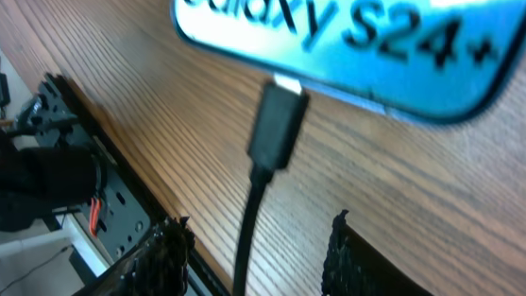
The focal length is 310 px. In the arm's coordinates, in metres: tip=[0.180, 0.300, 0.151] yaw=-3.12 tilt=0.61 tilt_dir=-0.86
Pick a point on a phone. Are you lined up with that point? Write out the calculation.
Phone: pixel (397, 31)
Where the gripper would land if lowered straight down: (344, 175)
Error right in the picture ≈ 0.039 m
Error up in the picture ≈ 0.050 m
Picture right, in the arm's axes = (cos(yaw), sin(yaw)) = (cos(-3.12), sin(-3.12)) = (-1.000, -0.022)
Picture up, in the arm's axes = (-sin(yaw), cos(yaw)) = (0.022, -1.000)
Move = error right × picture right + error up × picture up = 0.039 × (-1.000, -0.022) + 0.050 × (0.022, -1.000) = (-0.038, -0.051) m
New position = tip + move = (0.180, 0.300) + (-0.038, -0.051) = (0.142, 0.249) m
Distance to move = √((-0.038)² + (-0.051)²) = 0.064 m
Lined up (within 0.02 m)? 0.064 ≥ 0.02, so no
